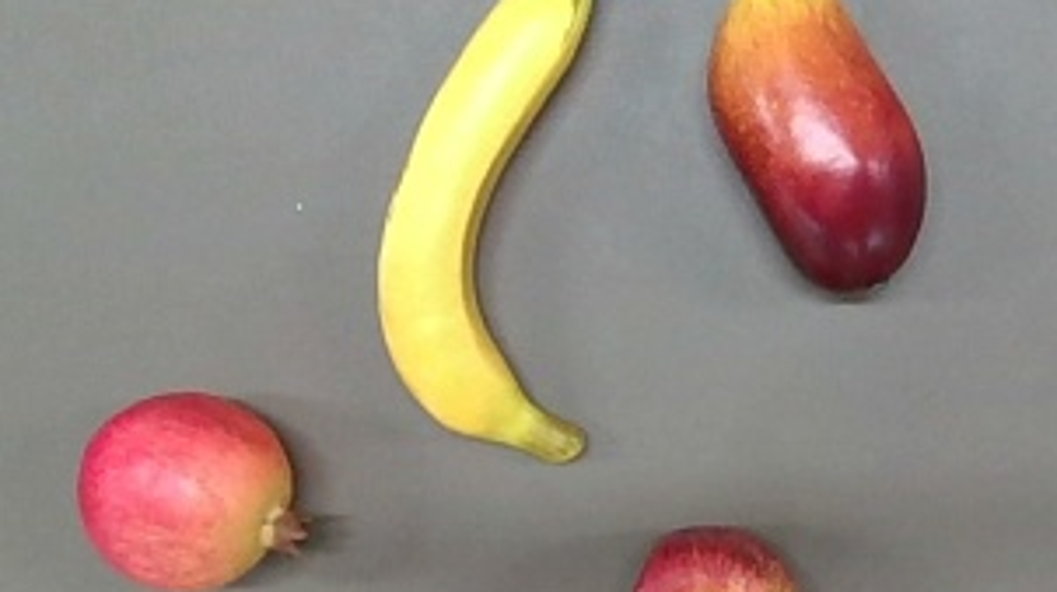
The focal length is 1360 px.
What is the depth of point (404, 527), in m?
0.57
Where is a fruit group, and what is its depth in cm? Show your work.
Location: (806, 113)
Edge pixels: (744, 172), (893, 88)
Span in the image = √((893 - 744)² + (172 - 88)²) = 171 px
Physical span ≈ 6.1 cm
Depth = focal length · physical span / span in the image = 1360 · 6.1 / 171 = 48.5 cm
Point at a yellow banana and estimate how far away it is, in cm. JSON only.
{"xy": [512, 64], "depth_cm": 50.2}
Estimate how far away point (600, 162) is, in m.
0.54
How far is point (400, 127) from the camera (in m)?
0.54
